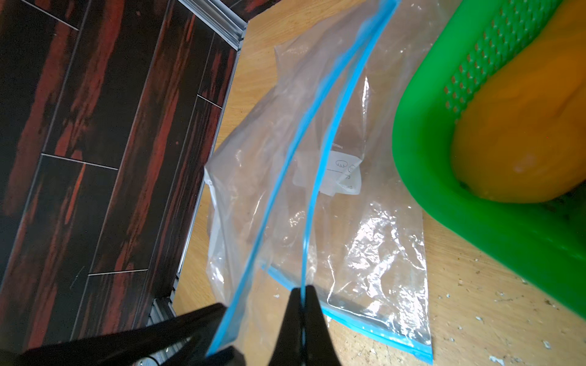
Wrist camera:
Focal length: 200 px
<question>Robot, how far up or down in your own frame do you need to shift to line up with the green basket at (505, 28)? Roughly is fine.</question>
<answer>Just 11 centimeters up.</answer>
<question>Suppose you drive the end effector forward by 4 centimeters. Would you still come up short of the green basket?</question>
<answer>yes</answer>
<question>If the end effector wanted to touch the biggest orange mango, how should it shift along each of its own axes? Roughly is fine.</question>
<answer>13 centimeters right, 6 centimeters up and 6 centimeters forward from the fingertips.</answer>
<question>The green basket: left or right of the hand?</question>
<answer>Right for the green basket.</answer>
